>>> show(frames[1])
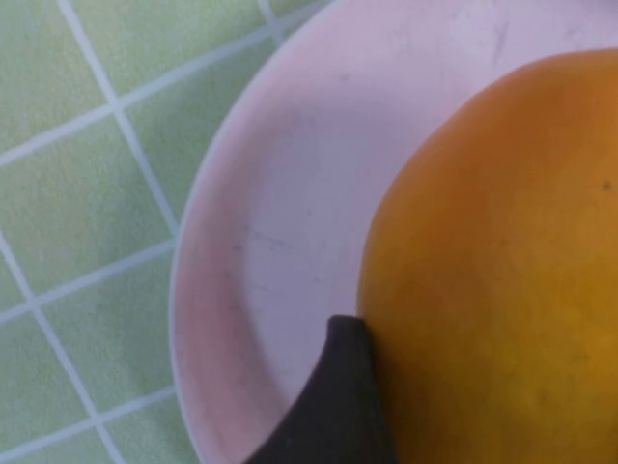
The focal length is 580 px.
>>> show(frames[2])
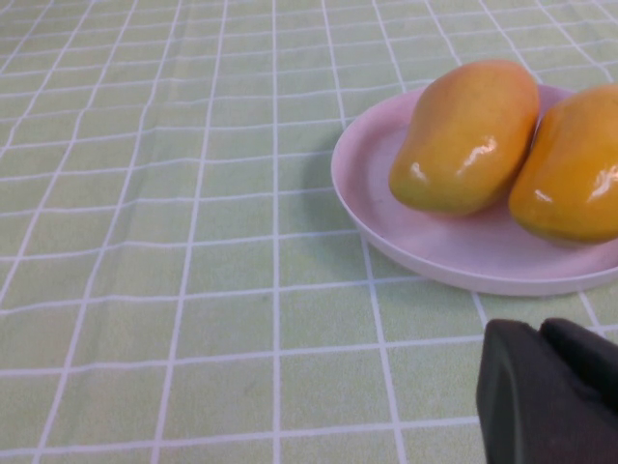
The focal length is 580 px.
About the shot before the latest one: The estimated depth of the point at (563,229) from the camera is 8.1 centimeters.
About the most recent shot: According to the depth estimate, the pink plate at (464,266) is 28.9 centimeters from the camera.
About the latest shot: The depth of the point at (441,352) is 25.3 centimeters.
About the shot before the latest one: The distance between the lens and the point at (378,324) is 10.2 centimeters.
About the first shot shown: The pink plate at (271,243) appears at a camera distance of 16.3 centimeters.
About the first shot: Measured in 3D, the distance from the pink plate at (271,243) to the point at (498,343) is 8.9 centimeters.
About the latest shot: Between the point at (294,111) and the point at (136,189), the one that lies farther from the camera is the point at (294,111).
